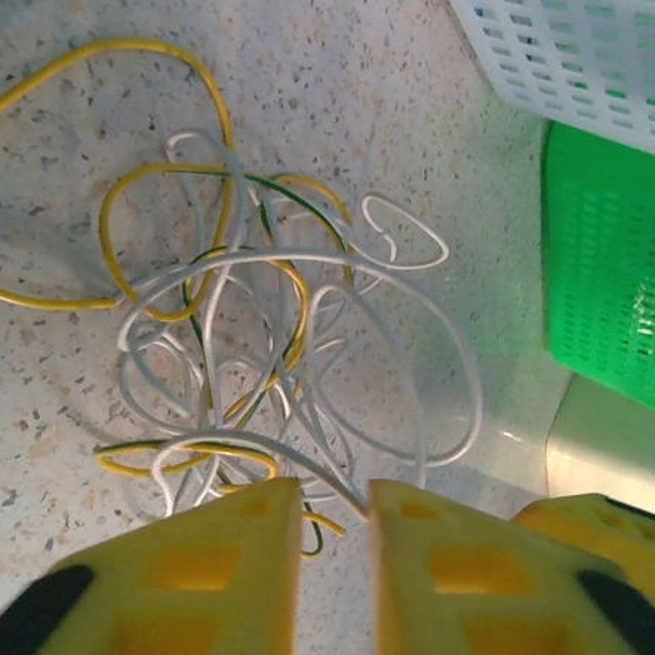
Would the green basket at pixel column 643, row 246 sit on the left once the photo is rotated through 180 degrees? yes
For someone facing the lens head-on, which arm, left or right, could reach the green basket at pixel column 643, row 246 without crossing their body? left
